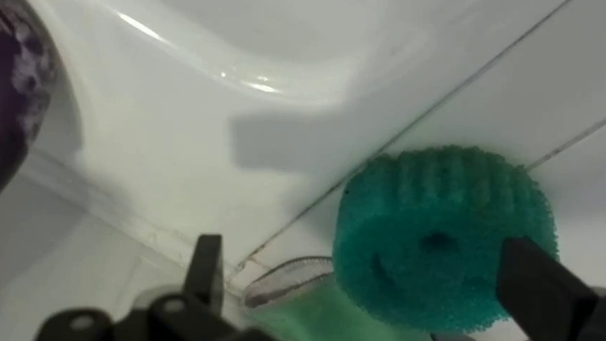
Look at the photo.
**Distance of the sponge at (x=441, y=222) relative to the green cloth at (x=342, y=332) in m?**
around 0.115 m

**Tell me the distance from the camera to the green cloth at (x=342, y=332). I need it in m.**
around 0.299 m

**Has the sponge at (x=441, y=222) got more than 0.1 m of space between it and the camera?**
yes

